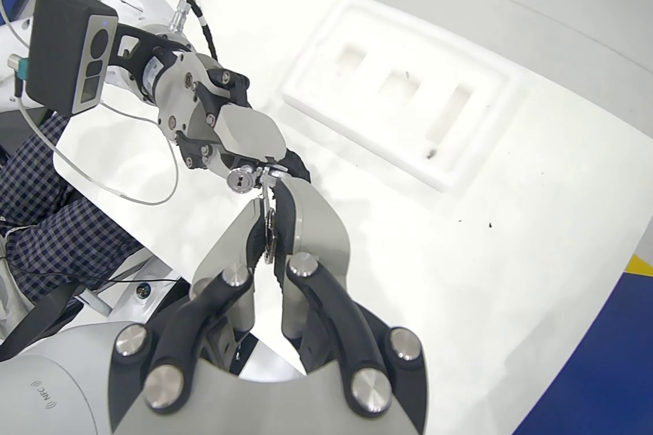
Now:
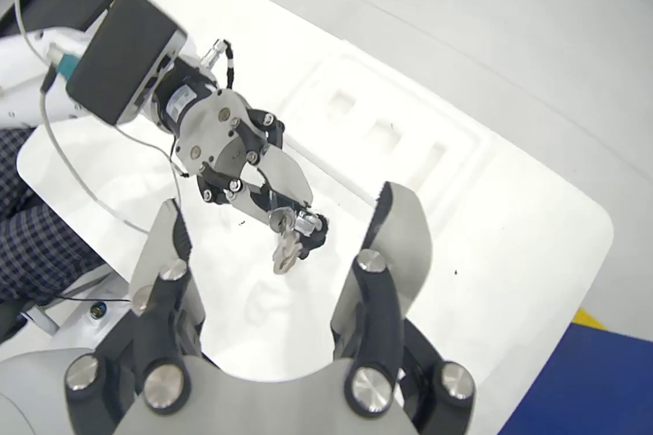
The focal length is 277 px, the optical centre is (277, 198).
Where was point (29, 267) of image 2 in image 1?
[76, 254]
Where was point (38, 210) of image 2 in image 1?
[79, 202]
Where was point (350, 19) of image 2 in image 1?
out of view
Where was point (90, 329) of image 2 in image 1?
[139, 308]
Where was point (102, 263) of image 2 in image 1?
[141, 247]
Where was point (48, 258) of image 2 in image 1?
[92, 245]
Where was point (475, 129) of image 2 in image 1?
[502, 67]
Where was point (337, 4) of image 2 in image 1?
out of view
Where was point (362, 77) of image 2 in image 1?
[371, 27]
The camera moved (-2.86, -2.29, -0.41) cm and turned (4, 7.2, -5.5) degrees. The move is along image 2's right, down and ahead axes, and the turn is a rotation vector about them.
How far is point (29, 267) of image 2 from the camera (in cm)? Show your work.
In image 1: (76, 254)
Lens distortion: too large to triangulate
Depth ≈ 55.2 cm
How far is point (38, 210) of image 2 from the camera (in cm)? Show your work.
In image 1: (79, 202)
Lens distortion: too large to triangulate
Depth ≈ 58.0 cm
